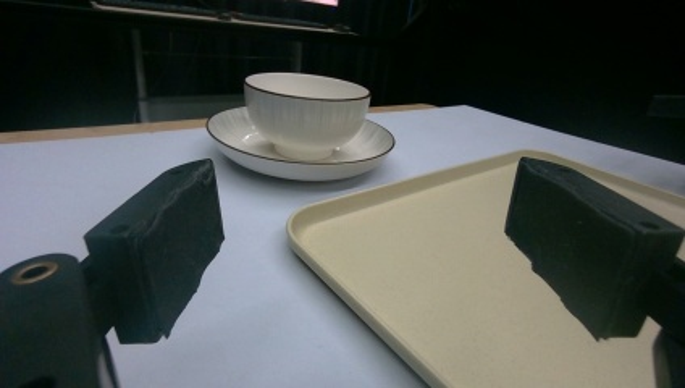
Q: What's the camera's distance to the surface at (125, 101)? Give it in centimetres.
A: That's 154.9 centimetres.
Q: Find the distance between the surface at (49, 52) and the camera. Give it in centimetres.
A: It's about 135.6 centimetres away.
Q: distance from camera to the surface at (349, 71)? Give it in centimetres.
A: It's 254.2 centimetres away.
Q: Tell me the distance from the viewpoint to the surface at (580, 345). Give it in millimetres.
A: About 172 millimetres from the camera.
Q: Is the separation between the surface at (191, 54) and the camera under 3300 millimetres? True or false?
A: true
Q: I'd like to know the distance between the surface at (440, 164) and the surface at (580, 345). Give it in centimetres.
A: Around 24.6 centimetres.
